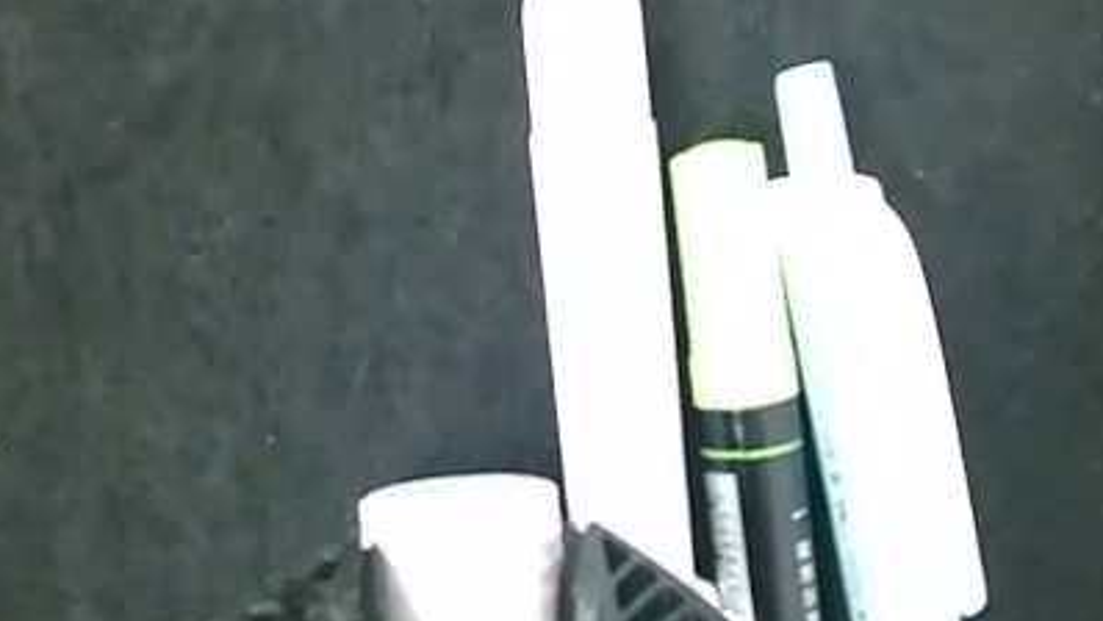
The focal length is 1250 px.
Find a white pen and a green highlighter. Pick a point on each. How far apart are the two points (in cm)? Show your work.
White pen: at (854, 281), depth ≈ 12.6 cm
Green highlighter: at (738, 322), depth ≈ 12.7 cm
Difference across the image ≈ 1.2 cm
Depth difference = 12.7 − 12.6 = 0.1 cm
Straight-line distance = √(difference across the image² + depth difference²) = √(1.2² + 0.1²) = 1.2 cm
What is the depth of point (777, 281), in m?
0.128
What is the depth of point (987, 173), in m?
0.129
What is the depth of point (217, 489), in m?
0.133
